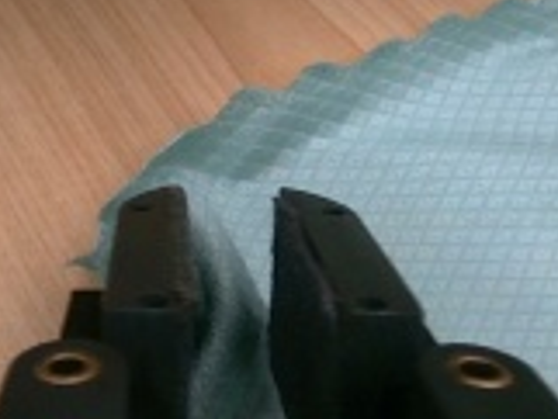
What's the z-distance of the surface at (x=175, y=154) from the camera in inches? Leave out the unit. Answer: 4.3
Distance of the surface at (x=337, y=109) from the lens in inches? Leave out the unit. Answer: 4.6
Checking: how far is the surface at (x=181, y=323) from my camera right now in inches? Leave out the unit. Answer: 2.8
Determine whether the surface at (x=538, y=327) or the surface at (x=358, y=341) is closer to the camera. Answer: surface at (x=358, y=341)
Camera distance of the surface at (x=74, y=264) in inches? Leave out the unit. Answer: 4.4
